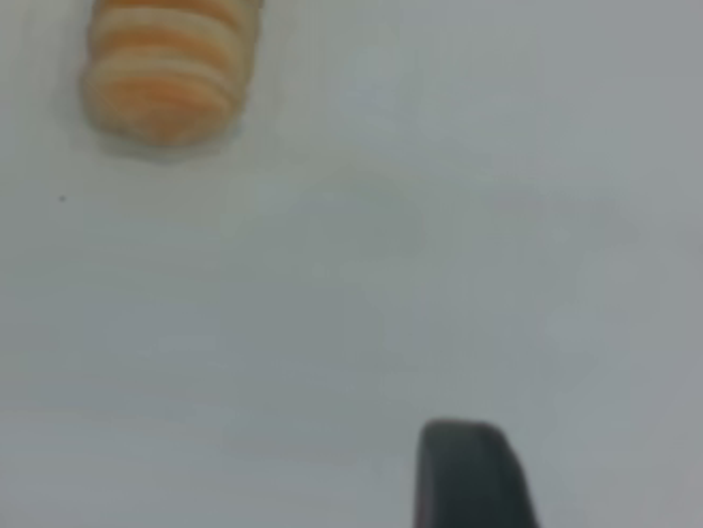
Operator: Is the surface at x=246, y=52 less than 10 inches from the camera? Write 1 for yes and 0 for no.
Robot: 0
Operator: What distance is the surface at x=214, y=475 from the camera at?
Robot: 17.2 inches
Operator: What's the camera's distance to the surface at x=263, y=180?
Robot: 19.5 inches
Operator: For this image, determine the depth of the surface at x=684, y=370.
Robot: 19.3 inches
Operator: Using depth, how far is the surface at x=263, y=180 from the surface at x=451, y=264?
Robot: 3.0 inches
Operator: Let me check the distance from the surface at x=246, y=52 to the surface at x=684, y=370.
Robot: 7.8 inches
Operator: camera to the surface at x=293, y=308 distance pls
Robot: 18.6 inches
